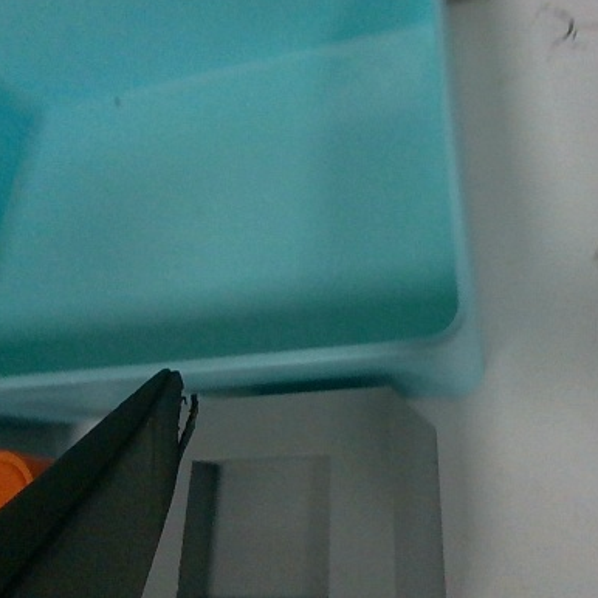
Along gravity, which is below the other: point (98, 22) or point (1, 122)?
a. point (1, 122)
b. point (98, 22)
a
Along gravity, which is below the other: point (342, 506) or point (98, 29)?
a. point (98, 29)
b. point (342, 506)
a
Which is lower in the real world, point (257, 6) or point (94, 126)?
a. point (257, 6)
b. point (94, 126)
b
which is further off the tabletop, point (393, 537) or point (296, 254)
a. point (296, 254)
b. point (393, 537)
b
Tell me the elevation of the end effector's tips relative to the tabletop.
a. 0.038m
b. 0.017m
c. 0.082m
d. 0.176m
d
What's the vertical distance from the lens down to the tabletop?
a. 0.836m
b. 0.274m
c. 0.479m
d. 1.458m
b
